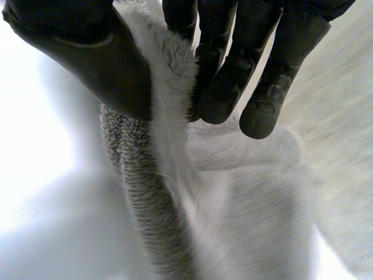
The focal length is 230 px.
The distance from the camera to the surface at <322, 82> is 22.3 in.
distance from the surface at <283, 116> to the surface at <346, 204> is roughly 10.1 in
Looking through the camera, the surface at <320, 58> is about 22.5 in away.
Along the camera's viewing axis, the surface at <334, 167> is 21.4 in out.
